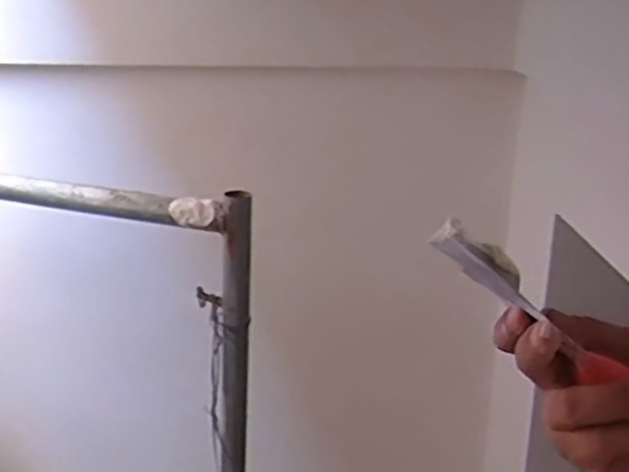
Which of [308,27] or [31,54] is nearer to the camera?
[308,27]

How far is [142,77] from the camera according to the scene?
1.492 m

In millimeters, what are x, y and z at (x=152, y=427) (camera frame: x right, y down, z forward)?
(-383, 452, 1752)

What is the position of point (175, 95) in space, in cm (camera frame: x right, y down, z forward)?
(-29.9, -30.2, 153.5)

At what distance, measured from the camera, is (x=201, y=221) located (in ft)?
3.334

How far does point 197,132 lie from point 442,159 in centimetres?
58.3

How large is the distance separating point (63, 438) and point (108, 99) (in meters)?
0.793

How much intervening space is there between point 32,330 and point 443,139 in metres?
1.002

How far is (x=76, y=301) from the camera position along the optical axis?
1.553m

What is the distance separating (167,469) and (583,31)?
135.9 cm

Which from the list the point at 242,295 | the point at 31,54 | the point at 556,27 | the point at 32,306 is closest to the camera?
the point at 242,295

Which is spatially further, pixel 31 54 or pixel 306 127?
pixel 31 54

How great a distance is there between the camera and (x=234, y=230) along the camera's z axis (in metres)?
1.013

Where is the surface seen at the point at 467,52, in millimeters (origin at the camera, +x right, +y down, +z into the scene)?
(297, -356, 1364)

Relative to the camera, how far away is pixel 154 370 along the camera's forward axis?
5.550 ft

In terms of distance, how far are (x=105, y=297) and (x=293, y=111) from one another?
572 millimetres

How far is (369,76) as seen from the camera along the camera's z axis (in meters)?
1.471

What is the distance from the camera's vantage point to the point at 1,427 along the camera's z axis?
1652 millimetres

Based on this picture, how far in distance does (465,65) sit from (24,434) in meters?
1.268

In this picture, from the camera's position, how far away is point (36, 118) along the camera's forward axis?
1537mm

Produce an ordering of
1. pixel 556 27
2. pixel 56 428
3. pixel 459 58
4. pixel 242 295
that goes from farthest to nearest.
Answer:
1. pixel 56 428
2. pixel 459 58
3. pixel 556 27
4. pixel 242 295

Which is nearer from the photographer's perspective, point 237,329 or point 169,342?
point 237,329

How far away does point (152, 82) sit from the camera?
4.948 ft
